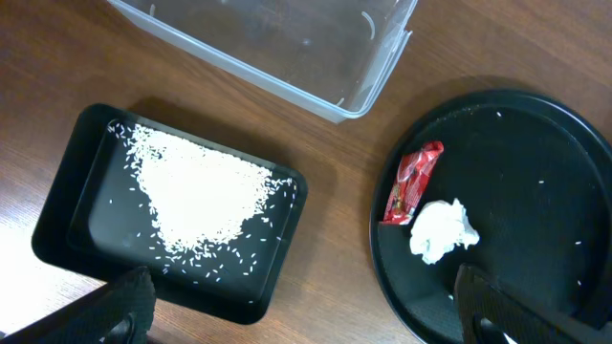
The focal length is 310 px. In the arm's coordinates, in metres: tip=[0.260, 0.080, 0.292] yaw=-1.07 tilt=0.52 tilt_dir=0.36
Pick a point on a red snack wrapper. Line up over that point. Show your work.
Red snack wrapper: at (417, 163)
Going straight down, the gripper lands at: (287, 211)
Offset right in the image: about 0.152 m
Offset up in the image: about 0.059 m
Image right, in the arm's axes = (cos(yaw), sin(yaw)) = (cos(-1.07), sin(-1.07)) = (0.480, -0.877)
Image up, in the arm's axes = (-sin(yaw), cos(yaw)) = (0.877, 0.480)
Move = offset right * image right + offset up * image up = 0.152 * (0.480, -0.877) + 0.059 * (0.877, 0.480) = (0.125, -0.105) m
New position = tip + move = (0.260, 0.080) + (0.125, -0.105) = (0.385, -0.025) m
Distance to move = sqrt(0.125^2 + (-0.105)^2) = 0.163 m
Lined up before moving (within 0.02 m)? 0.163 >= 0.02, so no
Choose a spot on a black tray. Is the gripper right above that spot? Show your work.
Black tray: at (86, 242)
Going straight down, the gripper lands at: (287, 211)
Offset right in the image: about -0.243 m
Offset up in the image: about -0.038 m
Image right, in the arm's axes = (cos(yaw), sin(yaw)) = (cos(-1.07), sin(-1.07)) = (0.480, -0.877)
Image up, in the arm's axes = (-sin(yaw), cos(yaw)) = (0.877, 0.480)
Move = offset right * image right + offset up * image up = -0.243 * (0.480, -0.877) + (-0.038) * (0.877, 0.480) = (-0.150, 0.195) m
New position = tip + move = (0.260, 0.080) + (-0.150, 0.195) = (0.110, 0.275) m
Distance to move = sqrt((-0.150)^2 + 0.195^2) = 0.246 m
Lined up (within 0.02 m)? 0.246 >= 0.02, so no
